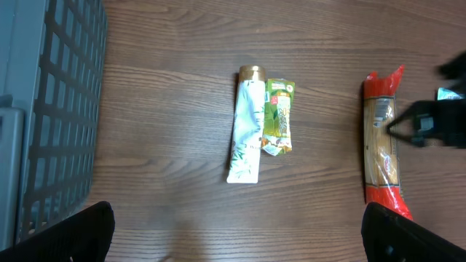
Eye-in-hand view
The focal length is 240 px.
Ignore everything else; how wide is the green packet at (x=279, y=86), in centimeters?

I'd estimate 4.5 cm.

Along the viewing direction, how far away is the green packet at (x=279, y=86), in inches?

The camera is 17.0 in from the green packet at (x=279, y=86).

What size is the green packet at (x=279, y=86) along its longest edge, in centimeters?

Around 13.9 cm long.

